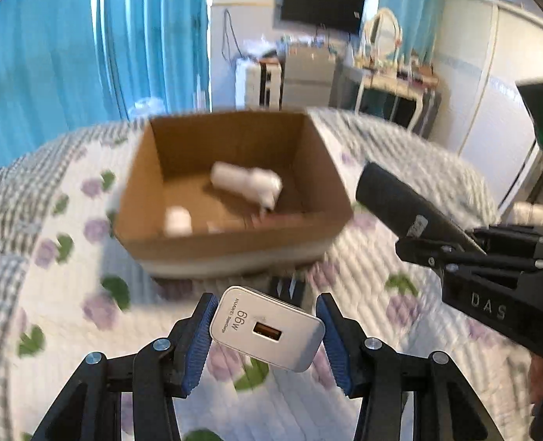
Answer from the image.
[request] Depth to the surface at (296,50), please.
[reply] 139.2 cm.
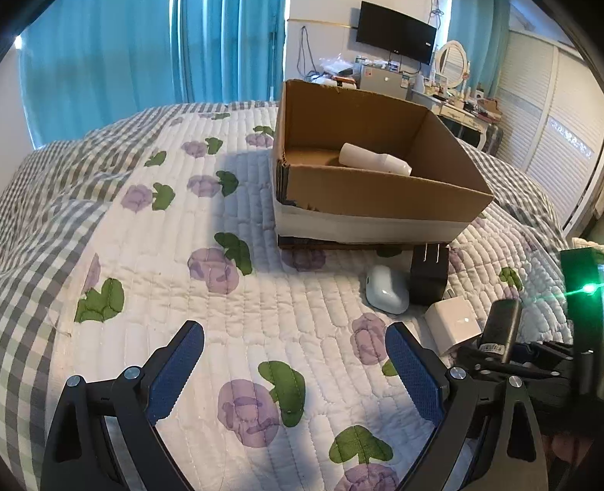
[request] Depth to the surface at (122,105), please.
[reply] 84.6 cm.
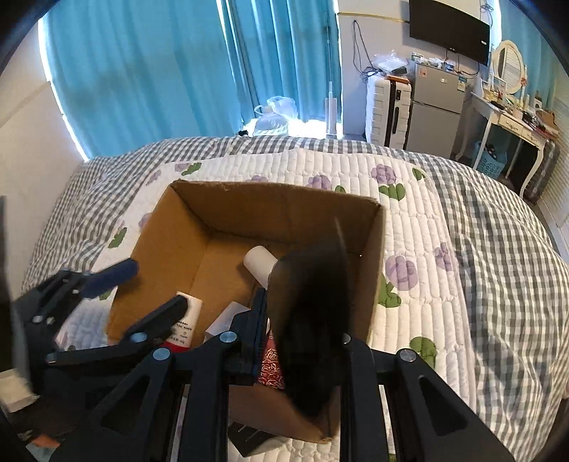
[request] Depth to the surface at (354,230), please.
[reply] 21.0 cm.
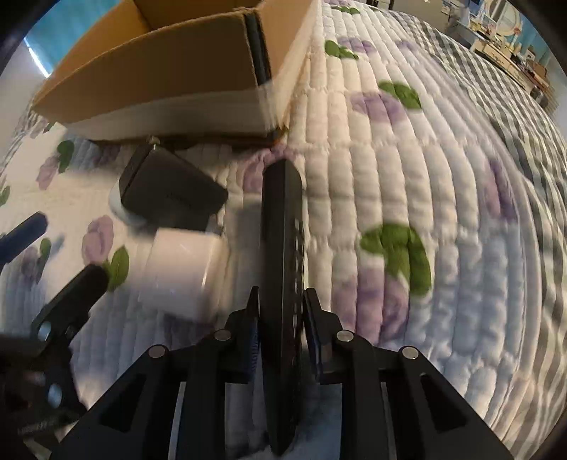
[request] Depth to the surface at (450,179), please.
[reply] 9.6 cm.
